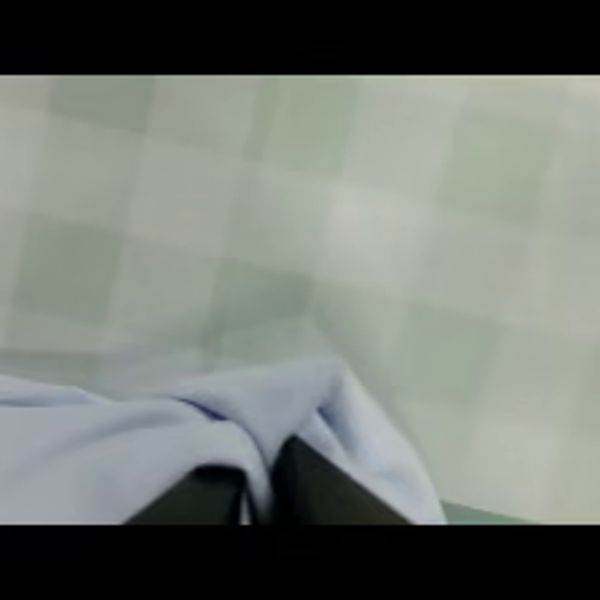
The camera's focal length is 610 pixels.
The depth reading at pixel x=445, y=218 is 24.6 centimetres.
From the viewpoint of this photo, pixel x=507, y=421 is 25.7 centimetres away.
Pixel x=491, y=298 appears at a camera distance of 25.0 centimetres.
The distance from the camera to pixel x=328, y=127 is 24.2 centimetres.
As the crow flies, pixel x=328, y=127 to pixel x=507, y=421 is 14.2 centimetres.
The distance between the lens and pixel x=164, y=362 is 25.4 centimetres.
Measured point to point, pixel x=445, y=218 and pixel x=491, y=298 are 3.8 centimetres apart.
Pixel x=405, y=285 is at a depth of 24.9 centimetres.
